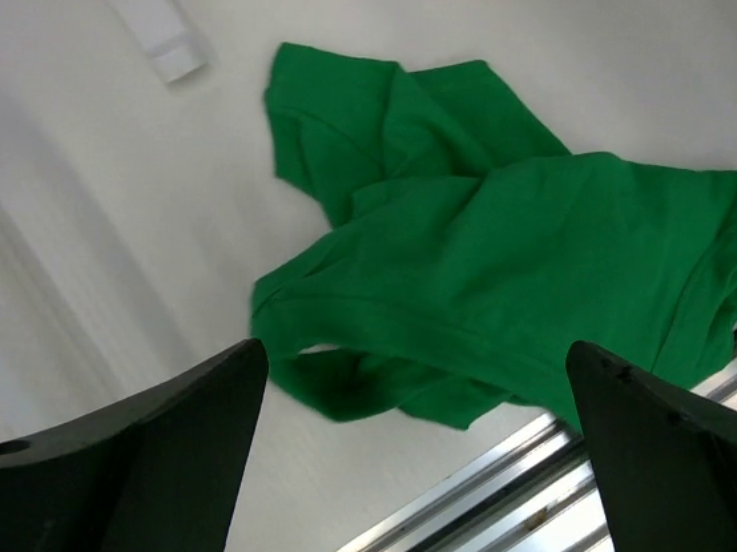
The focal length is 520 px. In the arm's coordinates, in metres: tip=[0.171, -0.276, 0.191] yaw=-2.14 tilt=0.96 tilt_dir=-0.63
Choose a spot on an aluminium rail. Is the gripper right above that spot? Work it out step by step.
Aluminium rail: at (532, 526)
Spot straight below the gripper: (403, 351)
Gap right in the image ≈ 0.087 m
Gap up in the image ≈ -0.110 m
Image right, in the arm's axes = (cos(yaw), sin(yaw)) = (cos(-2.14), sin(-2.14)) = (-0.539, -0.842)
Image up, in the arm's axes = (-sin(yaw), cos(yaw)) = (0.842, -0.539)
Move = gap right · image right + gap up · image up = 0.087 · (-0.539, -0.842) + (-0.110) · (0.842, -0.539) = (-0.140, -0.014) m
Goal = tip + move = (0.171, -0.276) + (-0.140, -0.014) = (0.031, -0.290) m
Distance to move = √((-0.140)² + (-0.014)²) = 0.141 m
Lined up (within 0.02 m)? 0.141 ≥ 0.02, so no
